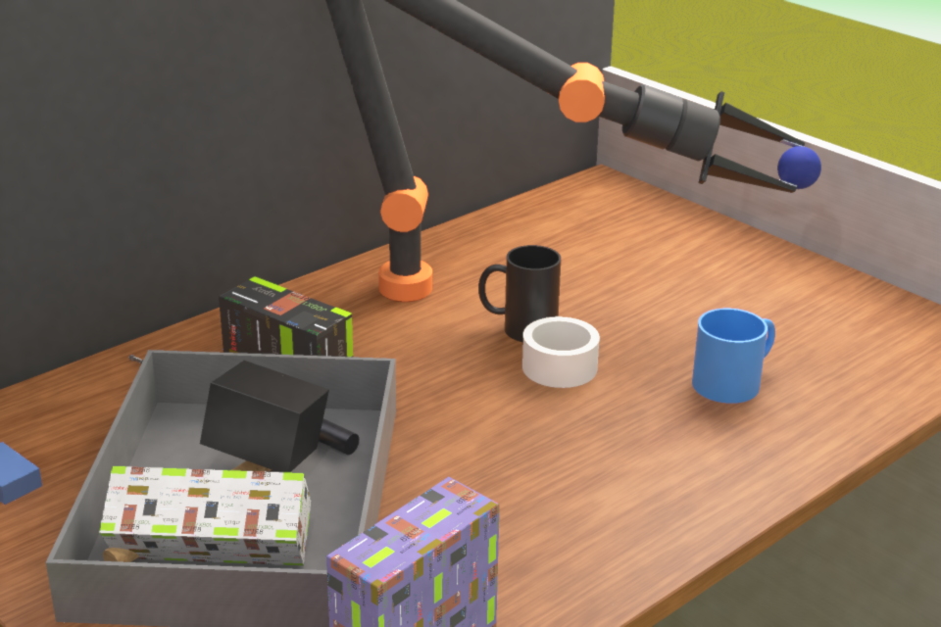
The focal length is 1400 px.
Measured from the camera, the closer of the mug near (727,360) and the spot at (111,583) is the spot at (111,583).
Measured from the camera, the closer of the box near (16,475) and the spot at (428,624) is the spot at (428,624).
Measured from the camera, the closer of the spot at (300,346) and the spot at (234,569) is the spot at (234,569).
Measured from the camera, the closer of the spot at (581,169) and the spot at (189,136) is the spot at (189,136).
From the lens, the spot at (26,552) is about 1.48 m away.
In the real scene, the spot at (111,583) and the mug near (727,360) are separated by 0.78 m, point to point.
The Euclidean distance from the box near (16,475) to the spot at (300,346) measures 0.37 m.
